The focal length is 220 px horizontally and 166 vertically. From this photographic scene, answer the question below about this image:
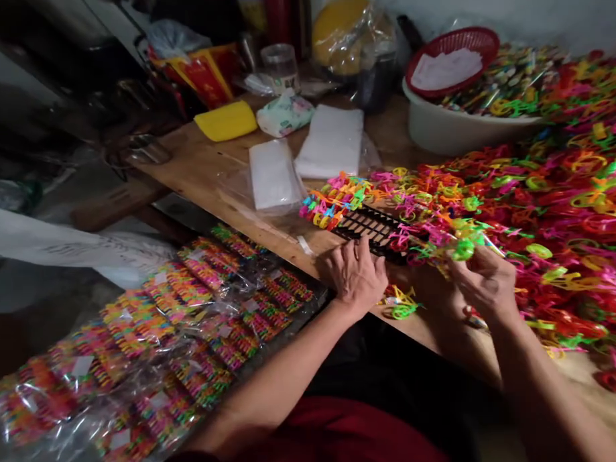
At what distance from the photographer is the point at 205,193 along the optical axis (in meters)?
0.538

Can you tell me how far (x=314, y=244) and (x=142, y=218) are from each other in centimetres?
61.1

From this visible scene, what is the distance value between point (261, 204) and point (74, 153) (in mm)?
1984

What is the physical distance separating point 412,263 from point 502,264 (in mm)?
122

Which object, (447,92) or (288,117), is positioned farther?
(288,117)

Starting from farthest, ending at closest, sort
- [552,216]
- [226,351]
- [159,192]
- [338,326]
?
1. [226,351]
2. [159,192]
3. [552,216]
4. [338,326]

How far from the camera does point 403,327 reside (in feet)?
1.049

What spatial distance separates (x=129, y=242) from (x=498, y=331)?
2.839 ft

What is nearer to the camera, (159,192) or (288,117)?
(288,117)

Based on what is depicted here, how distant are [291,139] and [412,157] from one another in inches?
12.47

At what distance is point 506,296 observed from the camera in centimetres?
24.8

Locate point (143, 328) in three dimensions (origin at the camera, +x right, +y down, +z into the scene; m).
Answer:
(-0.505, 0.399, 0.674)

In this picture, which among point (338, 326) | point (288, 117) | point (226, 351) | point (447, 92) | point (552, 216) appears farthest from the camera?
point (226, 351)

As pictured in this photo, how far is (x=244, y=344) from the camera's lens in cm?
76.0

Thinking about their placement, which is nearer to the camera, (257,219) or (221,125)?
(257,219)

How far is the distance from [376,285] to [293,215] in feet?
0.819

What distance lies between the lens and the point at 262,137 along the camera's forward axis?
2.109 ft

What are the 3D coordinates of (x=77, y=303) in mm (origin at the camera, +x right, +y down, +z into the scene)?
(-1115, 466, 1082)

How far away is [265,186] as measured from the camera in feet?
1.673

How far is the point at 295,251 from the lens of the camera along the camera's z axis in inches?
16.58

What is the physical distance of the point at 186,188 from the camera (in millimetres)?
557

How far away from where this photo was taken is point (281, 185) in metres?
0.498

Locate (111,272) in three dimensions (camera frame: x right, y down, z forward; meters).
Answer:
(-0.772, 0.218, 0.877)
